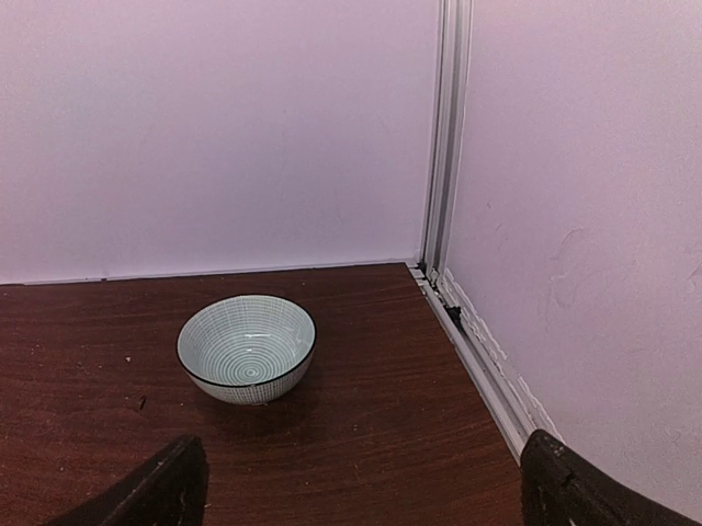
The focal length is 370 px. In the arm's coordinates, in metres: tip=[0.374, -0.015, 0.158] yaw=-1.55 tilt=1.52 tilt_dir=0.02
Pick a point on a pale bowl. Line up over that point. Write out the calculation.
Pale bowl: pixel (246, 349)
Where the gripper would land: below the image
Offset right in the image ≈ -0.097 m
Offset up in the image ≈ 0.183 m
Image right, in the arm's axes = (cos(yaw), sin(yaw)) = (cos(-1.55), sin(-1.55)) = (0.021, -1.000)
Image up, in the arm's axes = (-sin(yaw), cos(yaw)) = (1.000, 0.021)
Move = offset right · image right + offset up · image up = -0.097 · (0.021, -1.000) + 0.183 · (1.000, 0.021) = (0.181, 0.101) m
Target = tip + move = (0.374, -0.015) + (0.181, 0.101) = (0.555, 0.086) m
Length of the move = √(0.181² + 0.101²) = 0.207 m
Lined up already (within 0.02 m)? 0.207 ≥ 0.02, so no
